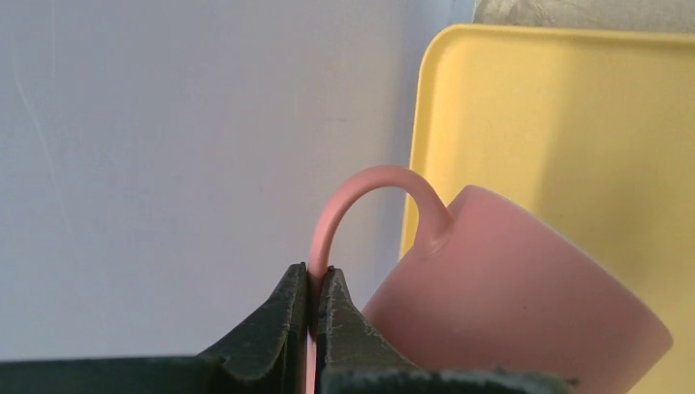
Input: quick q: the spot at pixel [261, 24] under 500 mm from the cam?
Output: yep
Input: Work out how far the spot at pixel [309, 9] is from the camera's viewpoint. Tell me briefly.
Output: Somewhere near 245 mm.
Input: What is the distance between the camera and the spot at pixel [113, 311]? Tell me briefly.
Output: About 263 mm from the camera.
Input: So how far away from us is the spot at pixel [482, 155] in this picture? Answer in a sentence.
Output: It's 257 mm away.
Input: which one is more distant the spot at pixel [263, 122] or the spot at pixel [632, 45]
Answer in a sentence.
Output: The farther one is the spot at pixel [263, 122].
